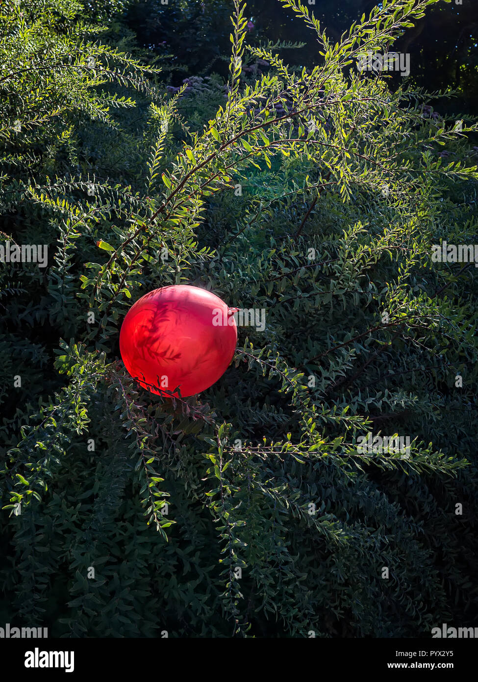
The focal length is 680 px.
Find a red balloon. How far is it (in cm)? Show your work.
Location: (178, 339)
Endpoints: (120, 353), (235, 325)
Apparent span = √((235 − 120)² + (353 − 325)²) = 118 px
Physical span ≈ 23.0 cm
Distance from the camera = focal length × physical span / apparent span = 680 × 23.0 / 118 = 132.5 cm
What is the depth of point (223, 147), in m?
1.288
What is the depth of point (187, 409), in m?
1.403
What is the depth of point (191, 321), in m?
1.305
